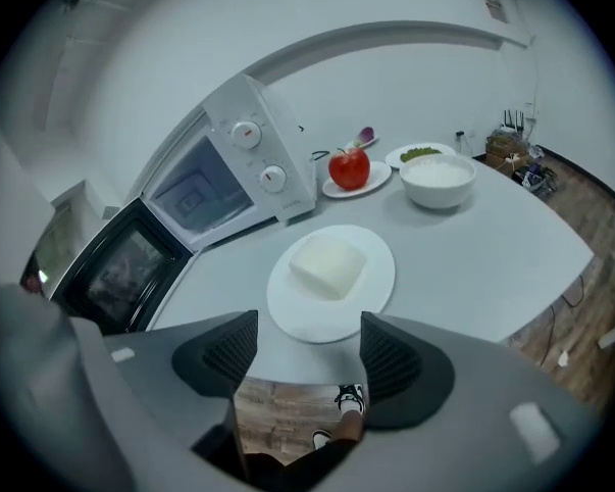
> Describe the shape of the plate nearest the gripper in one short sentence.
The plate is round.
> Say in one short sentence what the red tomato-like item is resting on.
The red item is resting on a white plate.
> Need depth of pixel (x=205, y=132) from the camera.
around 8.0 in
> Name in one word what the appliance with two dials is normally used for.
Heating
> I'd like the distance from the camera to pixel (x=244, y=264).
around 11.1 in
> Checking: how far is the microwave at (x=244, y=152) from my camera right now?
around 8.2 in
